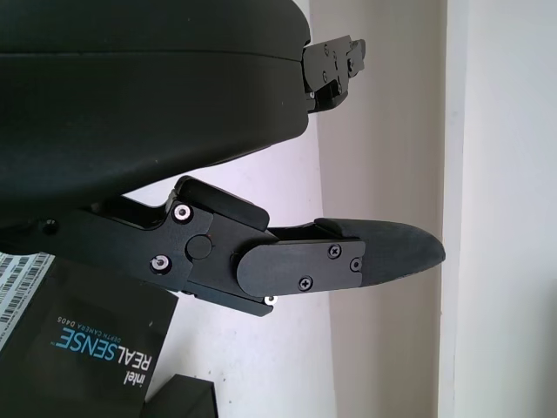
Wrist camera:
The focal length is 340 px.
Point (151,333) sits 18 centimetres from the camera.
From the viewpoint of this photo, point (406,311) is 66 centimetres away.
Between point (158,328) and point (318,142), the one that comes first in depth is point (158,328).
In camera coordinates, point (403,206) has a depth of 60 centimetres.
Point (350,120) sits 59 centimetres from the camera.
